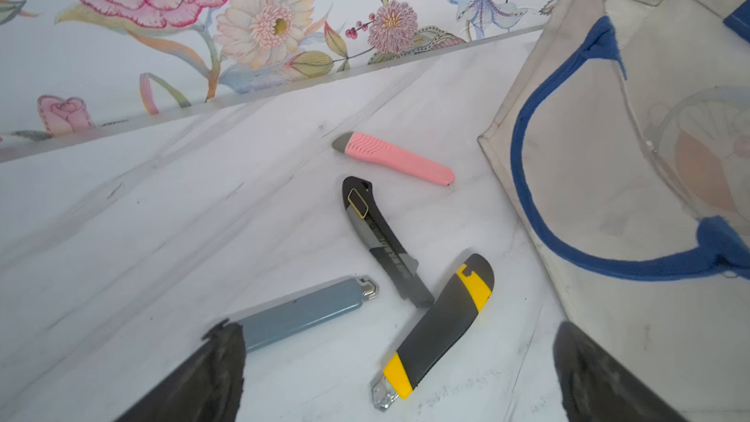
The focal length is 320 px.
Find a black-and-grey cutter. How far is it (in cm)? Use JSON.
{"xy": [400, 265], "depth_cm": 32.3}
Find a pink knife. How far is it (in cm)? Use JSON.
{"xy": [357, 144], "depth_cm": 39.7}
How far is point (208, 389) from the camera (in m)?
0.078
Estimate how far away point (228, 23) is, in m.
0.398
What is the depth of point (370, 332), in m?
0.298
